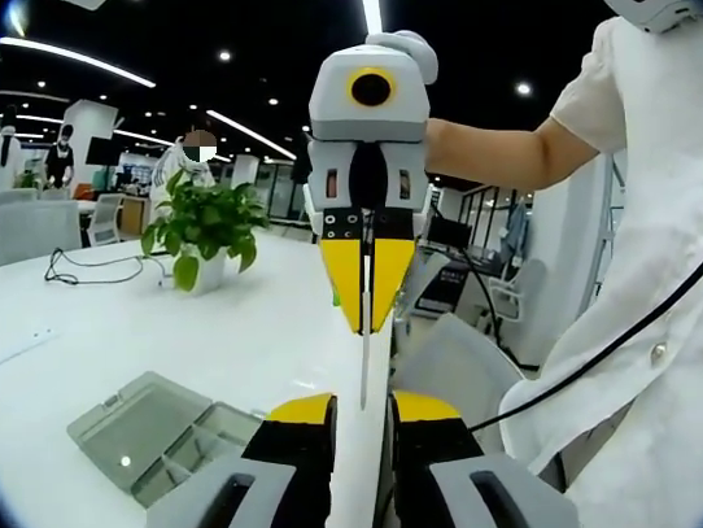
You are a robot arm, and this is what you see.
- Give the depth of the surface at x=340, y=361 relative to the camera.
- I'd say 48.5 cm.
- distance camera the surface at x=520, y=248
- Roughly 237.4 cm.
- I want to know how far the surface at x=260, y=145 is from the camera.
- 471.1 cm from the camera.
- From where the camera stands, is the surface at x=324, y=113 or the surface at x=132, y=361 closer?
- The surface at x=324, y=113 is closer.
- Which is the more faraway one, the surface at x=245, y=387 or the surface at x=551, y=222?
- The surface at x=551, y=222 is farther.
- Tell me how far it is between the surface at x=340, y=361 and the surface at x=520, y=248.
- Estimated: 258.0 cm.
